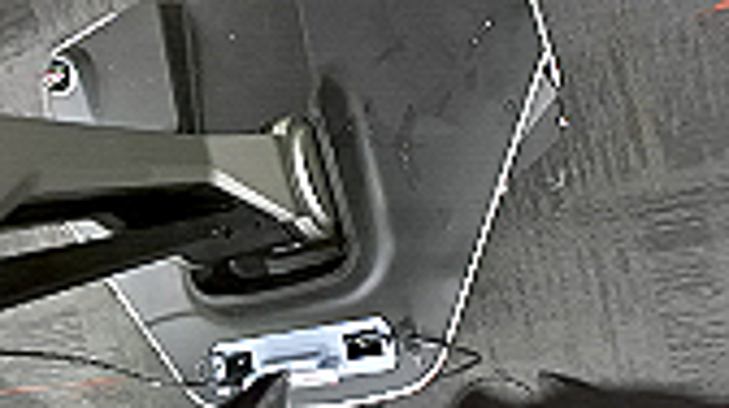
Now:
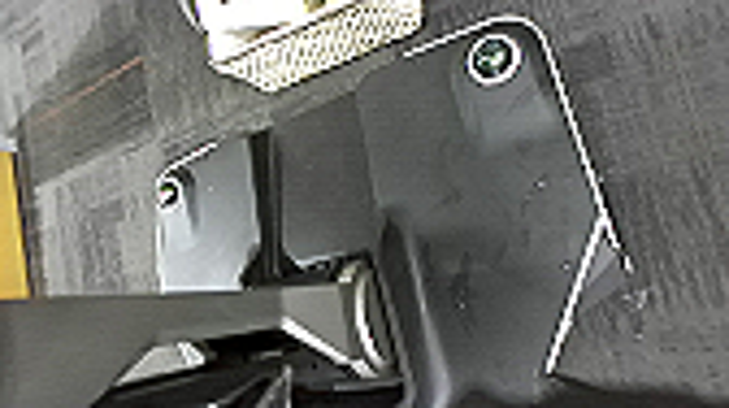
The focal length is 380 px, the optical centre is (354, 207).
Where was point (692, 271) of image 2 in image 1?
[605, 150]
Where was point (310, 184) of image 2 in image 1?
[234, 56]
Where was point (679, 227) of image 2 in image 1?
[596, 107]
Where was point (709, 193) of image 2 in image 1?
[623, 70]
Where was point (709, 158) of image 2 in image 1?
[625, 39]
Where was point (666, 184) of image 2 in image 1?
[587, 66]
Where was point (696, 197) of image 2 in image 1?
[612, 76]
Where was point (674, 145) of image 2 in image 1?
[596, 27]
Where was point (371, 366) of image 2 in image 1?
[314, 222]
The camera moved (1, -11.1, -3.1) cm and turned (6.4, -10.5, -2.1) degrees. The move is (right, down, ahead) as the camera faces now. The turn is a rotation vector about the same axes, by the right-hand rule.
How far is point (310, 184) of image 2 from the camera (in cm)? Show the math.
Same point in image 1: (234, 56)
Lens distortion: small
Corrected for the turn = (234, 56) rotated by (-6.4, 10.5, 2.1) degrees = (315, 105)
Shift in y = 105 - 184 = -79 px
Pixels from centre = 105 - 207 = -102 px
Depth = (focal length * move down - pixels from centre * move ahead) / shift = (380 * (-11.1) - (-102) * (-3.1)) / (-79) = (-4218 - 316.2) / (-79) = -4534.2 / (-79) = 57.4 cm
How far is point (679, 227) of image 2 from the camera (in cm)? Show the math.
Same point in image 1: (596, 107)
Lens distortion: small
Corrected for the turn = (596, 107) rotated by (-6.4, 10.5, 2.1) degrees = (704, 151)
Shift in y = 151 - 227 = -76 px
Pixels from centre = 151 - 207 = -56 px
Depth = (focal length * move down - pixels from centre * move ahead) / shift = (380 * (-11.1) - (-56) * (-3.1)) / (-76) = (-4218 - 173.6) / (-76) = -4391.6 / (-76) = 57.8 cm
